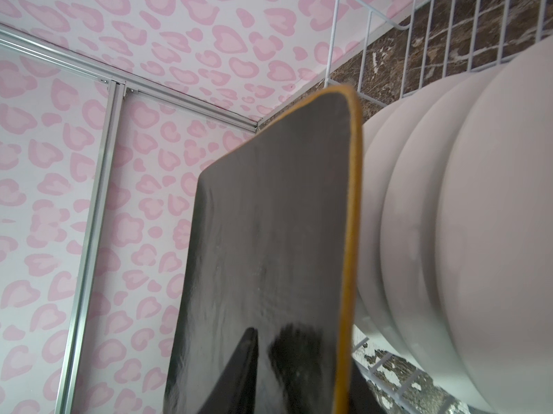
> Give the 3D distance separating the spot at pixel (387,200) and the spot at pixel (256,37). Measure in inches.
Around 18.9 inches
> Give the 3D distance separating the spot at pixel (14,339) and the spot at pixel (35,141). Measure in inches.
Around 17.1 inches
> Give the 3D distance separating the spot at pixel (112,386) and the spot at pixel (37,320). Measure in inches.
Around 9.8 inches
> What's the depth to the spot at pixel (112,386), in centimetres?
Around 64.8 centimetres
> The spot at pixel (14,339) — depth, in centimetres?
Around 56.3 centimetres
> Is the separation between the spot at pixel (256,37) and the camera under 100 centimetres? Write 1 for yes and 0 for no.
1
